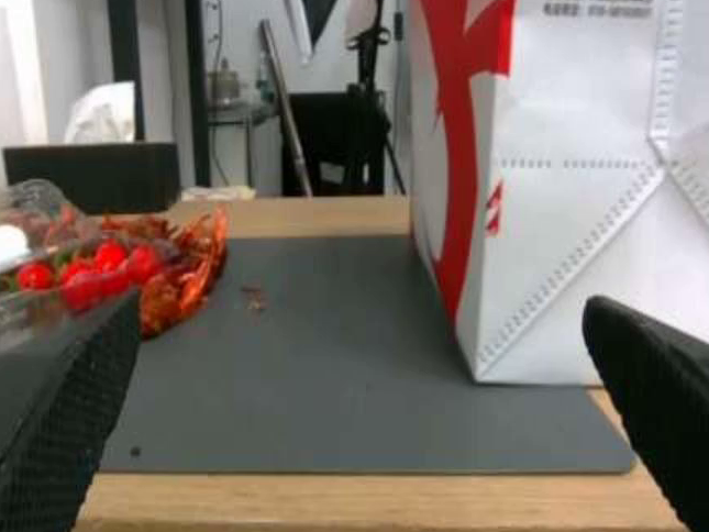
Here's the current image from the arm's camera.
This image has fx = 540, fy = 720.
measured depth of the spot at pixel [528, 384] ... 0.30 meters
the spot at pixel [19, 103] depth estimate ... 0.80 meters
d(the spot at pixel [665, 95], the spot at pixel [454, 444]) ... 0.17 meters
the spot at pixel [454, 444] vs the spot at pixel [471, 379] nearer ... The spot at pixel [454, 444]
